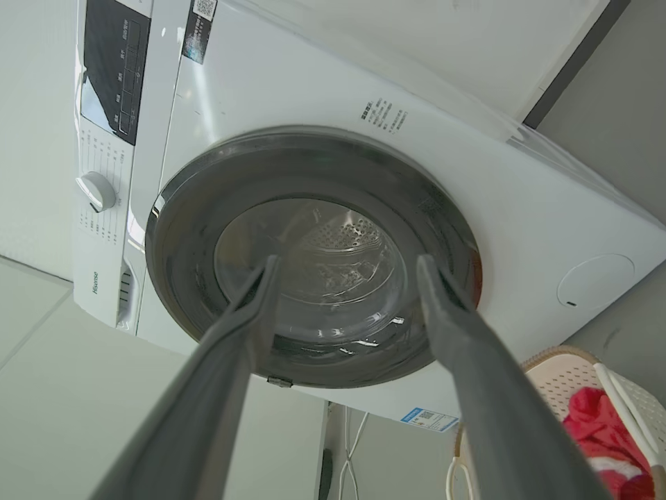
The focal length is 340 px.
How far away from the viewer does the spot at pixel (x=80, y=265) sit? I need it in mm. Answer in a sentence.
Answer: The spot at pixel (x=80, y=265) has a depth from the camera of 587 mm.
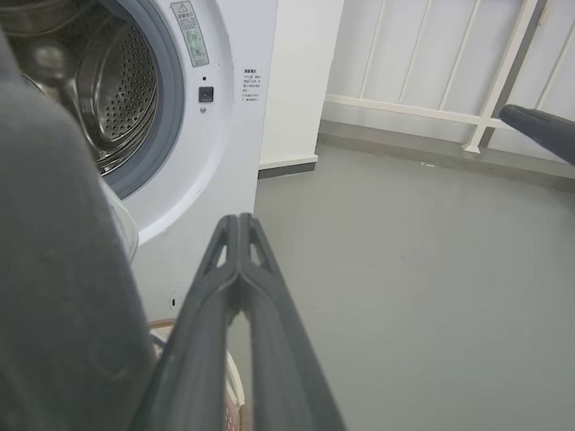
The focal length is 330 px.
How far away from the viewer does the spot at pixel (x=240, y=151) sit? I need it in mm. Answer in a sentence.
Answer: The spot at pixel (x=240, y=151) has a depth from the camera of 533 mm.
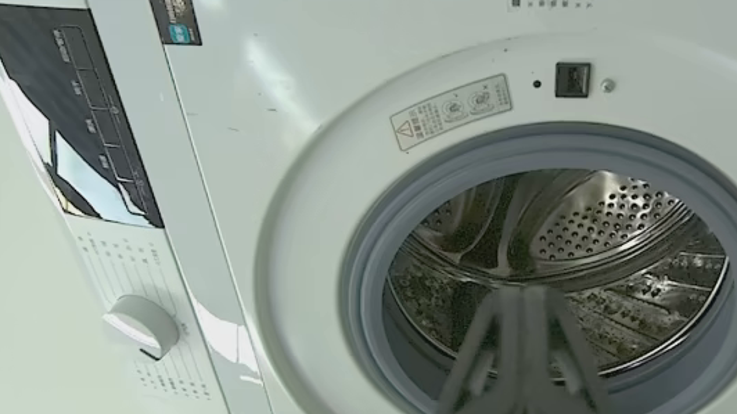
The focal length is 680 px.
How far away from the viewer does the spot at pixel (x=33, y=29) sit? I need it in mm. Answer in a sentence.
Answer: The spot at pixel (x=33, y=29) has a depth from the camera of 473 mm.
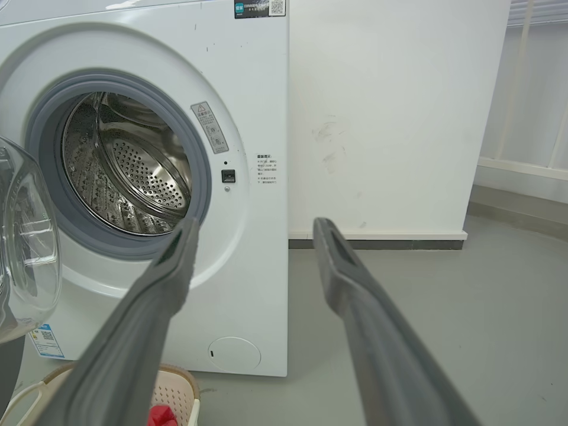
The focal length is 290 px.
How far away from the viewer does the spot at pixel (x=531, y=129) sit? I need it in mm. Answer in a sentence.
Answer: The spot at pixel (x=531, y=129) has a depth from the camera of 1442 mm.
